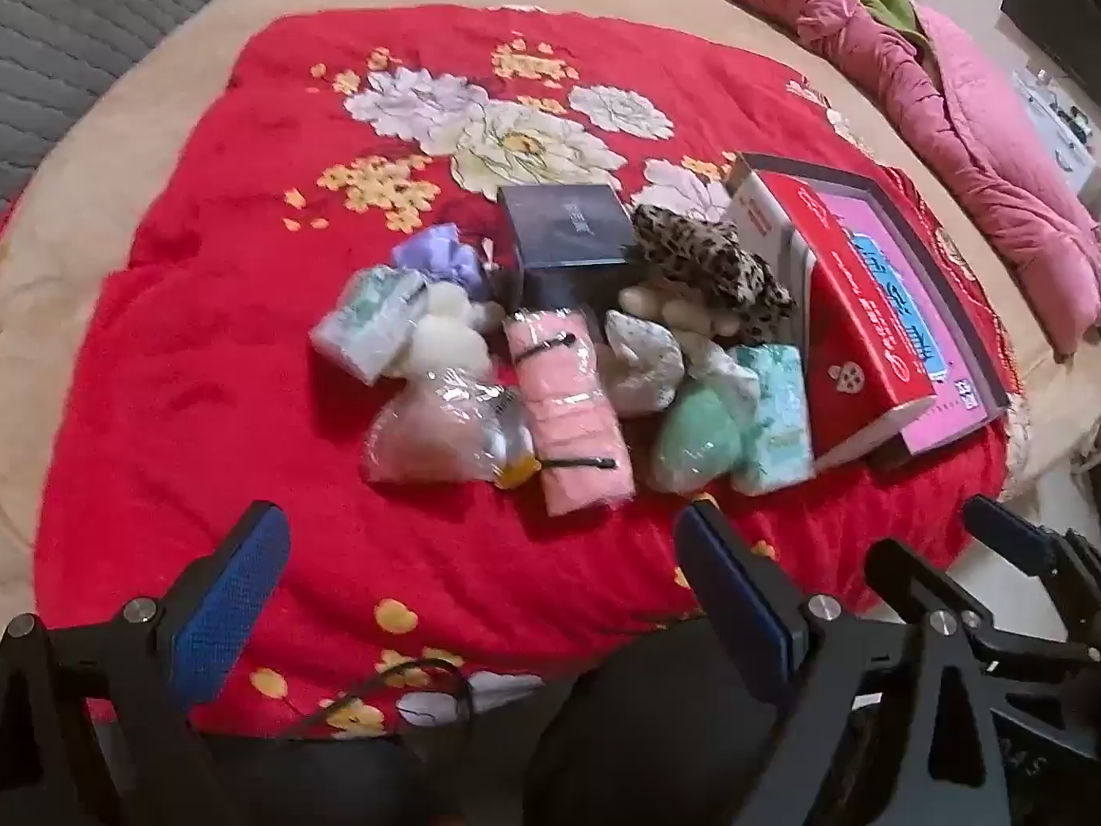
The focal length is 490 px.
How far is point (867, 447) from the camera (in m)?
0.230
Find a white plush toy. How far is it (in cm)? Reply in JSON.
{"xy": [444, 340], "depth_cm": 25.1}
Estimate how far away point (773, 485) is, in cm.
21.5
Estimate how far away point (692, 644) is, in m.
0.217
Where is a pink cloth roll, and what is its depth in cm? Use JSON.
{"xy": [550, 344], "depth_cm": 22.5}
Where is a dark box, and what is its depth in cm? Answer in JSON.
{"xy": [567, 247], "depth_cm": 25.0}
